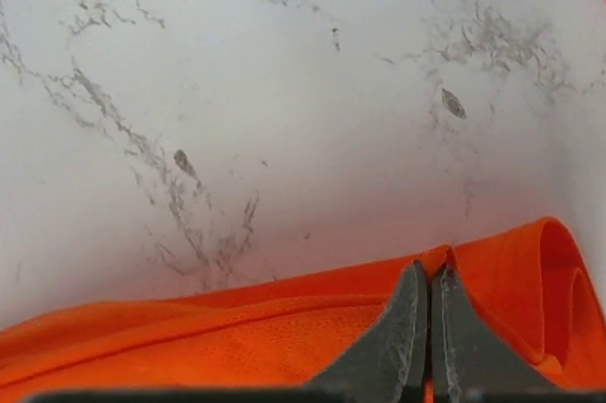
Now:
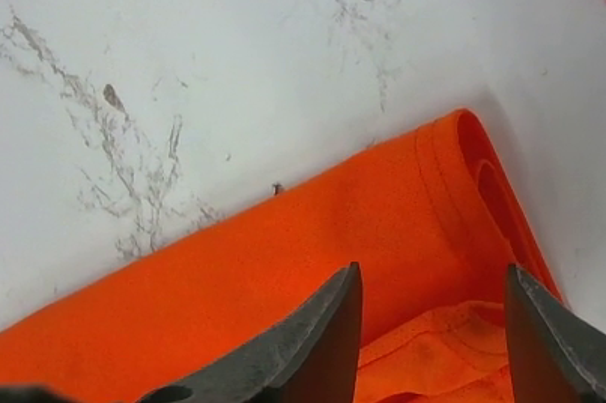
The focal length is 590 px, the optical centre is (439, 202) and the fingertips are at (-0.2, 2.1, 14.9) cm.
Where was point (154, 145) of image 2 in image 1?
[227, 213]
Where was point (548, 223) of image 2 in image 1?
out of view
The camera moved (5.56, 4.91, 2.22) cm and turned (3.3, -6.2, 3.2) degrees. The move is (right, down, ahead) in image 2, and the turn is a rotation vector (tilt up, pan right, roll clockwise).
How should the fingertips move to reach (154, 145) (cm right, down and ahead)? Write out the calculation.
In image 1: (227, 213)
Lens distortion: small
With the camera's turn undone = (227, 213) rotated by (-3.3, 6.2, -3.2) degrees = (298, 256)
Shift in x = 298 - 154 = 144 px
Pixels from centre = 298 - 439 = -141 px
Depth = (focal length * move right - pixels from centre * move ahead) / shift = (590 * 5.56 - (-141) * 2.22) / 144 = (3280.4 - (-313.02)) / 144 = 3593.42 / 144 = 25.0 cm
Right of the camera = (x - centre x) * depth / focal length = (154 - 439) * 25.0 / 590 = -12.1 cm
Down from the camera = (y - centre y) * depth / focal length = (145 - 202) * 25.0 / 590 = -2.4 cm
From the fingertips = (right, down, depth) - fingertips = (-12.1, -2.4, 25.0) - (-0.2, 2.1, 14.9) = (-11.9, -4.5, 10.1) cm
Is that point where the fingertips would close? no
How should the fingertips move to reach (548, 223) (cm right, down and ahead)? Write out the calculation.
In image 1: out of view, so can't triangulate
Depth: about 18.6 cm
Right of the camera = (x - centre x) * depth / focal length = (548 - 439) * 18.6 / 590 = 3.4 cm
Down from the camera = (y - centre y) * depth / focal length = (223 - 202) * 18.6 / 590 = 0.7 cm
From the fingertips = (right, down, depth) - fingertips = (3.4, 0.7, 18.6) - (-0.2, 2.1, 14.9) = (3.6, -1.4, 3.7) cm
Is that point where the fingertips would close? no
